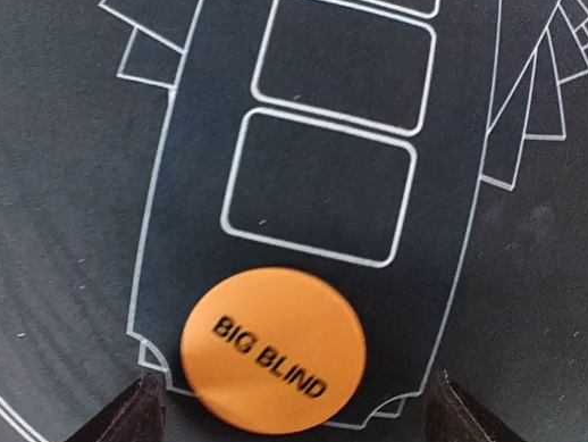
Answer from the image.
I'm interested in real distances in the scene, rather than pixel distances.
spatial distance the point at (135, 202) to the point at (363, 149) = 6.2 cm.
point-to-point distance the round black mat at (31, 216)–the round orange marker button at (274, 348) = 8.1 cm.
measured depth of the round black mat at (31, 216) = 9.9 cm.
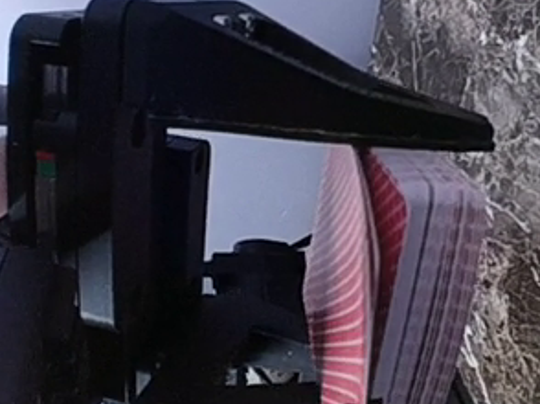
spatial distance the point at (478, 377) to the point at (166, 19) = 32.2 cm.
point-to-point distance the point at (406, 307)–the point at (41, 15) = 9.1 cm.
measured depth of the point at (166, 19) = 11.1 cm.
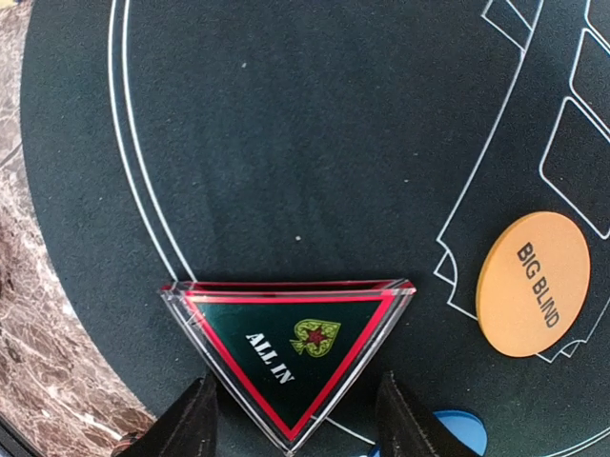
spatial distance the blue button at (468, 427) to the black round mat at (287, 143) = 11.5 cm.
point-to-point distance the point at (327, 349)–the point at (526, 407) = 9.1 cm.
measured depth of the blue button at (468, 427) = 9.2 cm.
